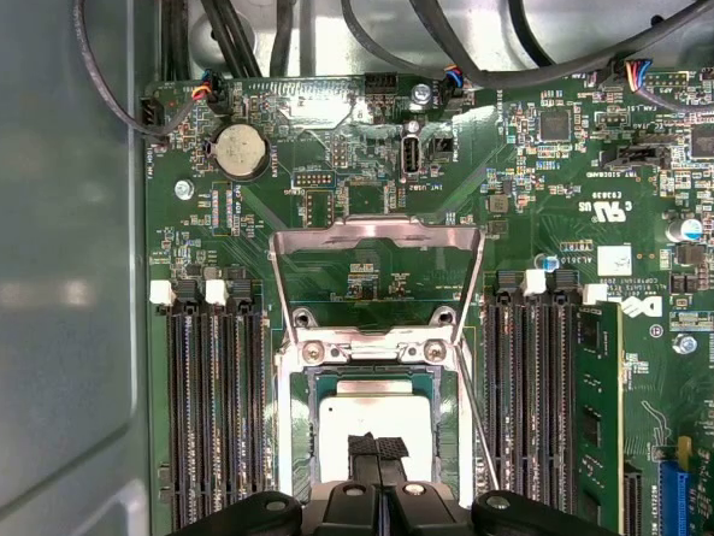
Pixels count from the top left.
In terms of depth, which comes first from the camera: the spot at 476,6 or the spot at 236,519?
The spot at 236,519 is nearer the lens.

Can you measure the green module at 599,422 to the spot at 435,81? Round it.
14 cm

Looking at this photo, what's the depth of the cpu cover at 377,233? Round it.
18 cm, roughly.

Give me the direct distance from the spot at 22,234 to the cpu cover at 377,233. Round it.
About 11 cm.

